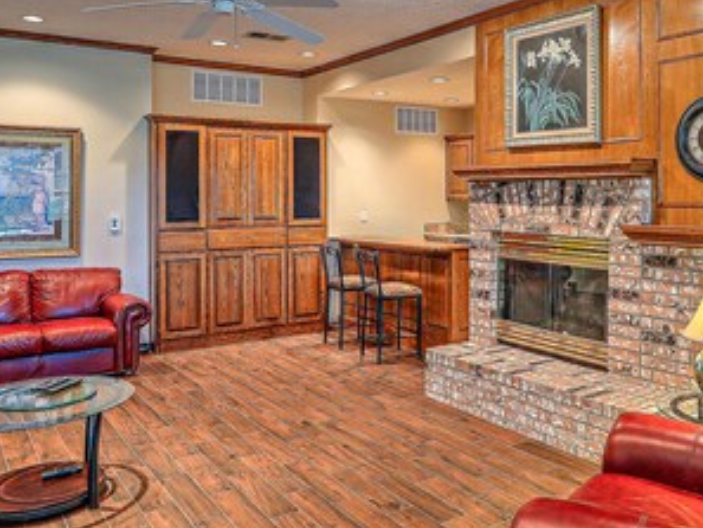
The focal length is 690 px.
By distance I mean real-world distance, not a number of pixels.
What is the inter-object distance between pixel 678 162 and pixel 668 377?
4.15 ft

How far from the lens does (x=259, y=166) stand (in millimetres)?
7282

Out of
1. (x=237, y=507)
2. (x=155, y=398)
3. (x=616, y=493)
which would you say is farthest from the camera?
(x=155, y=398)

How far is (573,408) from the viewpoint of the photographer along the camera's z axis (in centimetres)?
391

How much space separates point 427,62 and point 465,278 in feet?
6.41

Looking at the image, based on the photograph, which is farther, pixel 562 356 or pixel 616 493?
pixel 562 356

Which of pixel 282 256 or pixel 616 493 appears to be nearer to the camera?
pixel 616 493

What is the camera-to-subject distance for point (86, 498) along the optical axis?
3.67 metres

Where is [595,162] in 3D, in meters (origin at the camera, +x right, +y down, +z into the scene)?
(1.58, -0.66, 4.26)

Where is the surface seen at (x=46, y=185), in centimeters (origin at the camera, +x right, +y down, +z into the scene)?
(-264, -72, 658)

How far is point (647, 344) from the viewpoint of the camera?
400 cm

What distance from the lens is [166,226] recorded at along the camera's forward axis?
6.96 m

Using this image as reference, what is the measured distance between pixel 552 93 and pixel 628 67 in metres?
0.63

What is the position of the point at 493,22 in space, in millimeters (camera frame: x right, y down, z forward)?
(1102, -1869, 5101)

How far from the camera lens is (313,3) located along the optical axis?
11.4 feet

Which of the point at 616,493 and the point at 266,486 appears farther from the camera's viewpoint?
the point at 266,486

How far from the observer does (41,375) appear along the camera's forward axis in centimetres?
575

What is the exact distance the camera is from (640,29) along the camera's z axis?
3922 mm

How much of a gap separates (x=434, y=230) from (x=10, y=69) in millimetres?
4897

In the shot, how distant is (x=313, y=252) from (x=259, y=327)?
964mm

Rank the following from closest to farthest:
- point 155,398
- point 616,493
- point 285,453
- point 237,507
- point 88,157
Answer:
1. point 616,493
2. point 237,507
3. point 285,453
4. point 155,398
5. point 88,157

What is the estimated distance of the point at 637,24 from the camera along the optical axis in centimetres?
394

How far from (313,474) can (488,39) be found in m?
3.37
